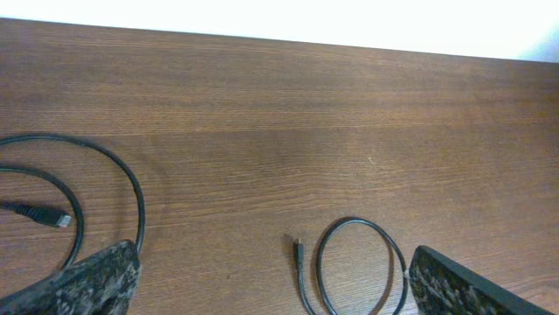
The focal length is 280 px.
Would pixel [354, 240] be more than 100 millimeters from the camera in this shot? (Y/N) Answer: Y
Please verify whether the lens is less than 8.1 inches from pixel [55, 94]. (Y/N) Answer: N
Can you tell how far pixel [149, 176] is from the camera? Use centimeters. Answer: 30.9 centimeters
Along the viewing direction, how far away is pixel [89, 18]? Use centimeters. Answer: 33.9 centimeters
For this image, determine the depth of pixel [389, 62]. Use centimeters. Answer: 48.1 centimeters
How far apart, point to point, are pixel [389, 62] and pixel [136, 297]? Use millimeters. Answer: 487 millimeters
